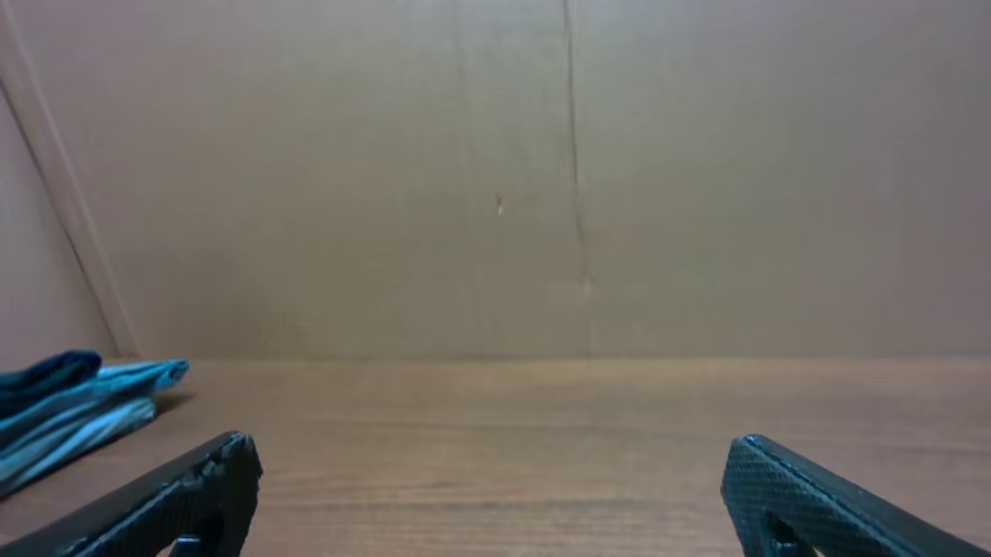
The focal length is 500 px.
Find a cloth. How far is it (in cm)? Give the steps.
Pixel: (101, 409)
Edge pixels: (71, 385), (101, 444)
Size in pixels = sqrt((101 - 71)**2 + (444 - 385)**2) = 66 px
Physical size ~ 8.1 cm
Depth = focal length * physical size / size in pixels = 500 * 8.1 / 66 = 61.4 cm
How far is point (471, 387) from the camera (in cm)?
63.1
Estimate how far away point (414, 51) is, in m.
0.61
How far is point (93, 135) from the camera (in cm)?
78.9
